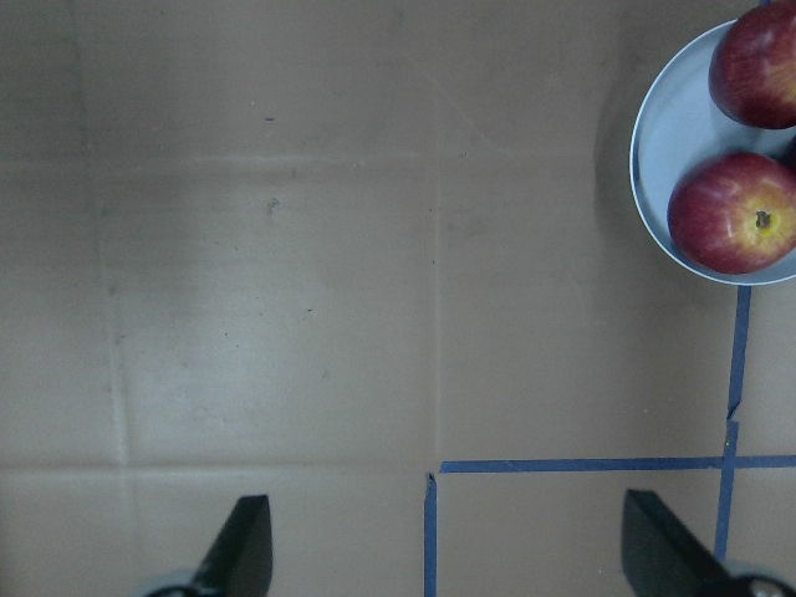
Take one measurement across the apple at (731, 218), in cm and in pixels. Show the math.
Real size ≈ 7.8 cm
Edges: (731, 153), (731, 274)
Size in the image = 274 - 153 = 121 px
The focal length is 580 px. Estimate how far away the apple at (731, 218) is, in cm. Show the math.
Depth = focal length · real size / size in the image = 580 · 7.8 / 121 = 37.4 cm
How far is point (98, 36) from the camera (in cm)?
40.4
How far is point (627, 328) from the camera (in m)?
0.44
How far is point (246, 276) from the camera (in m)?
0.43
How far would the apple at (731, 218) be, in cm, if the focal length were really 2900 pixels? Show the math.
Depth = focal length · real size / size in the image = 2900 · 7.8 / 121 = 186.9 cm
